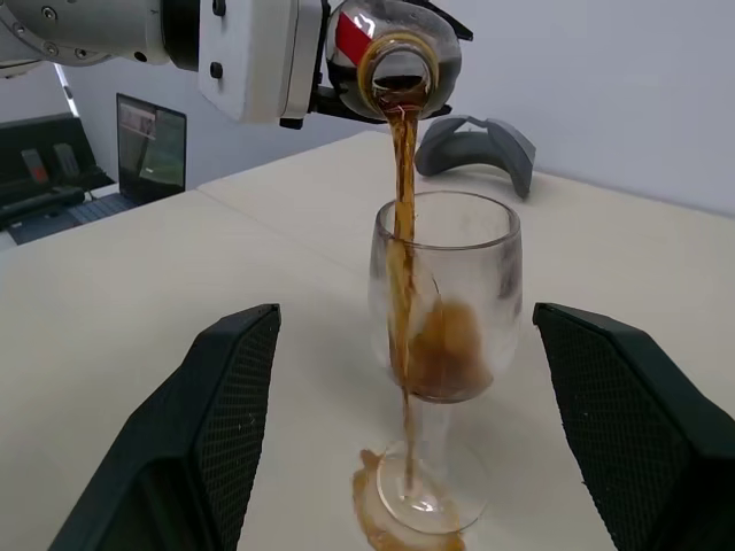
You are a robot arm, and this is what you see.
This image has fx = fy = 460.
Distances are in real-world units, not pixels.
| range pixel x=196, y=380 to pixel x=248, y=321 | 20 mm. |
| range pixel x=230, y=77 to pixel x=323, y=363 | 214 mm. |
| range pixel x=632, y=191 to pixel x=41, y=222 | 1098 mm. |
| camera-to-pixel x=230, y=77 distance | 162 mm. |
